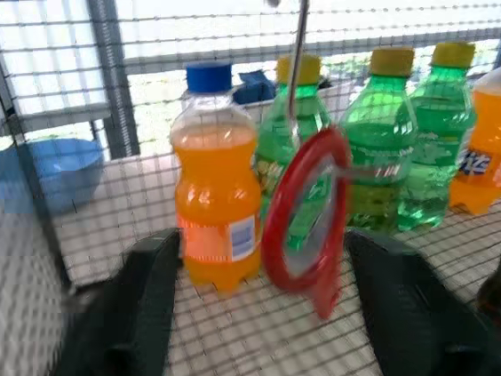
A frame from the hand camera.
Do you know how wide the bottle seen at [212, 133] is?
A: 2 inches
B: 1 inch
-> A
